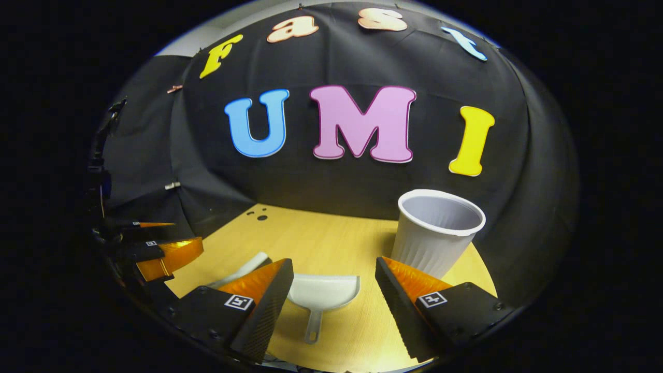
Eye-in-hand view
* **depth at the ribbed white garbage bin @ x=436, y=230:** 22 centimeters.
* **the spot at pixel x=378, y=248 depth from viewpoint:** 44 centimeters.
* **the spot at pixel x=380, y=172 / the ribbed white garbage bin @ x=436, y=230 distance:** 30 centimeters.
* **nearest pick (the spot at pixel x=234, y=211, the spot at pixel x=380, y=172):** The spot at pixel x=380, y=172.
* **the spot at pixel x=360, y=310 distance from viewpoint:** 25 centimeters.
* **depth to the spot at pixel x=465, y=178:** 42 centimeters.
